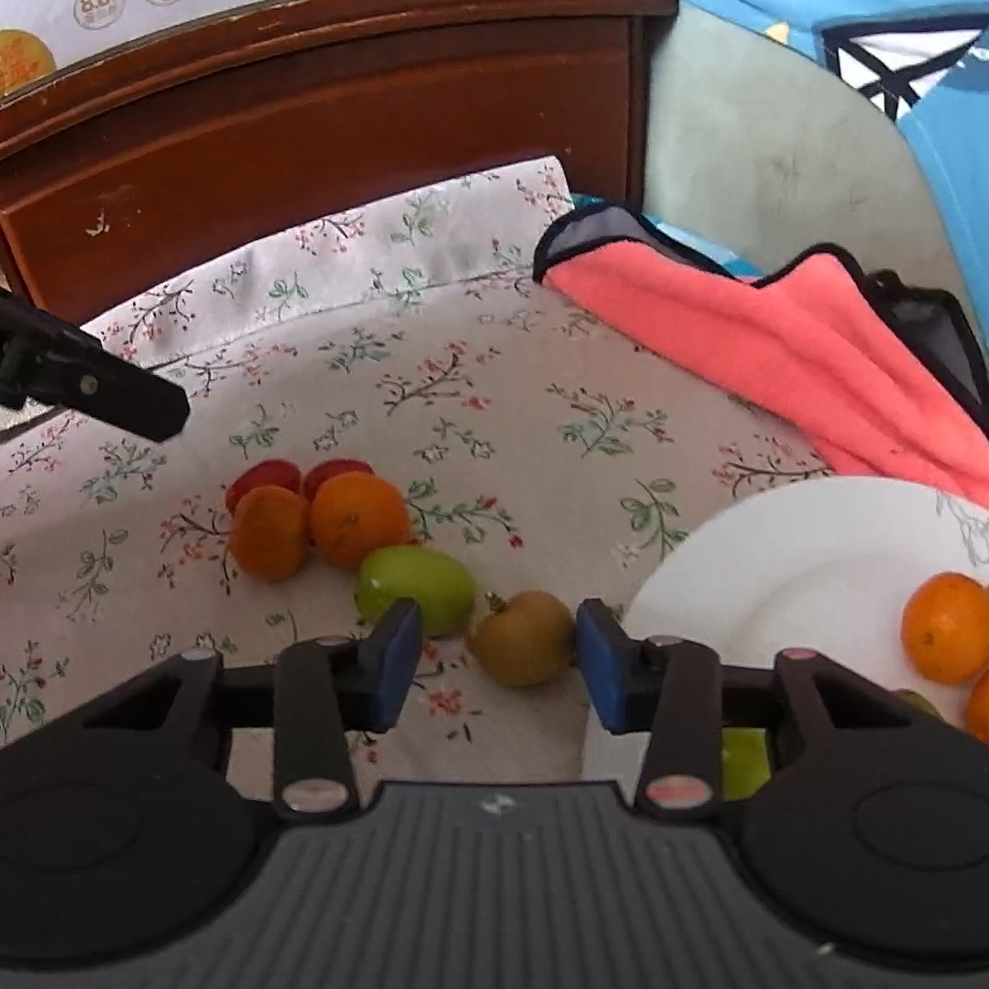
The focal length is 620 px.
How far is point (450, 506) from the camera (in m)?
0.223
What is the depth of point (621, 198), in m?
0.442
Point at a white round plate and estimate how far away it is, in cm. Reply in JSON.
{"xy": [796, 575], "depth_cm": 18.1}
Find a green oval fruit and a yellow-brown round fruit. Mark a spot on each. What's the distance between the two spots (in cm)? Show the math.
Green oval fruit: pixel (414, 579), depth ~ 17.1 cm
Yellow-brown round fruit: pixel (523, 639), depth ~ 15.6 cm
Difference across the image ~ 3.3 cm
Depth difference = 17.1 - 15.6 = 1.5 cm
Distance = sqrt(difference across the image**2 + depth difference**2) = sqrt(3.3**2 + 1.5**2) = 3.6 cm
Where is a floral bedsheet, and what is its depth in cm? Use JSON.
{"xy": [422, 376], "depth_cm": 27.8}
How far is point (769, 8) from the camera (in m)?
0.257
